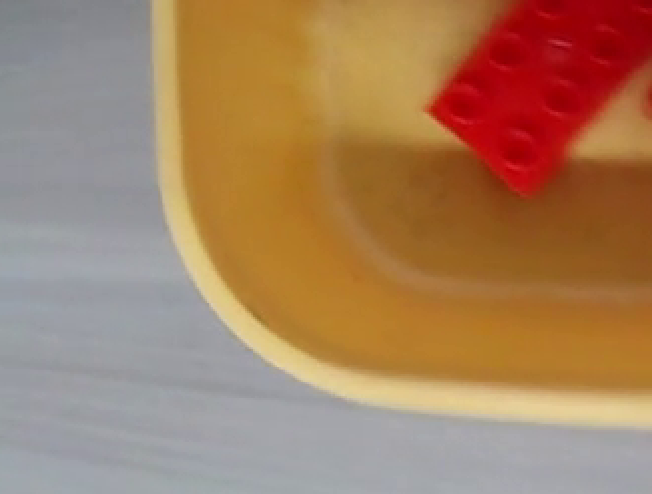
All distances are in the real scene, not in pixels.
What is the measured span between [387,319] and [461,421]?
0.047 meters

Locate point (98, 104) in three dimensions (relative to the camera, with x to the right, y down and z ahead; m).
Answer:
(-0.069, -0.045, 0.252)

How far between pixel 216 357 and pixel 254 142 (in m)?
0.076

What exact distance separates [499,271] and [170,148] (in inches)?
3.49

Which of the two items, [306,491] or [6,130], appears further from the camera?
[6,130]

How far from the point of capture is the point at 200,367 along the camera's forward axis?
0.245 metres

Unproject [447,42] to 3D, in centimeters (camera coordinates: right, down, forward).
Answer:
(3.1, -5.3, 21.0)

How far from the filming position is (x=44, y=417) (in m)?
0.267

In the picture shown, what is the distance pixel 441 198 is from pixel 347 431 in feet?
0.228

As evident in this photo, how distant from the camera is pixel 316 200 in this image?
0.215 m

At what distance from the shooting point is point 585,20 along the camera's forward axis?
0.178 metres

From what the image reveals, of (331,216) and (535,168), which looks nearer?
(535,168)

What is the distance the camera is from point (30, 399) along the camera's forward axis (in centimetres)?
26.8

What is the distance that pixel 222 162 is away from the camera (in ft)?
0.593

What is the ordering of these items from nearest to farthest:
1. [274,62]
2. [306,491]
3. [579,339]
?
[579,339] → [274,62] → [306,491]

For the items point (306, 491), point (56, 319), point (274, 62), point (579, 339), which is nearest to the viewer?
point (579, 339)

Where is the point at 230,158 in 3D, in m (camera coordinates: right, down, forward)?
(-0.021, -0.020, 0.184)

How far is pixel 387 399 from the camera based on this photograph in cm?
15.6

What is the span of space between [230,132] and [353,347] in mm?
55

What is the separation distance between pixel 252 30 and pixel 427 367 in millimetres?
89

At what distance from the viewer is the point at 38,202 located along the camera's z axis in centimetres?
26.2

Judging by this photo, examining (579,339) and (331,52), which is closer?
(579,339)

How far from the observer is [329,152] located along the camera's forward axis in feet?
0.722
